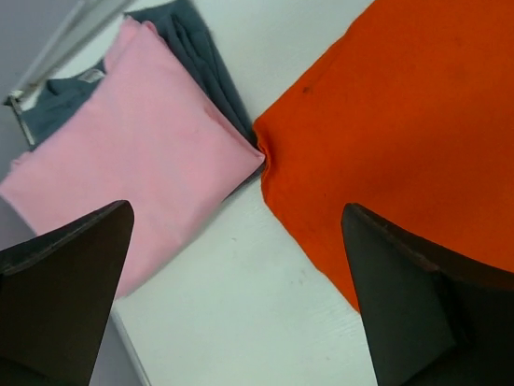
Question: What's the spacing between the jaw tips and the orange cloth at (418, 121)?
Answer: About 24.1 centimeters

